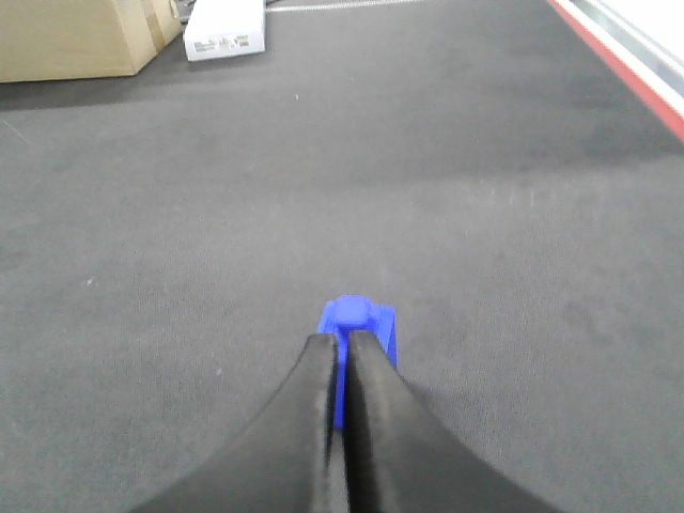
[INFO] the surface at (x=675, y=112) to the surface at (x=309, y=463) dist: 0.73 m
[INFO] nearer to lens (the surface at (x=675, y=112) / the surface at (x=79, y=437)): The surface at (x=79, y=437)
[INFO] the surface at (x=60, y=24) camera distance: 0.87 m
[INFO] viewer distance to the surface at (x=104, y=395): 0.39 m
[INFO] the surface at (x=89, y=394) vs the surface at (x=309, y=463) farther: The surface at (x=89, y=394)
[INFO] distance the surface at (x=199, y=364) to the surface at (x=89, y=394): 0.08 m
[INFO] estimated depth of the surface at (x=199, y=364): 0.40 m
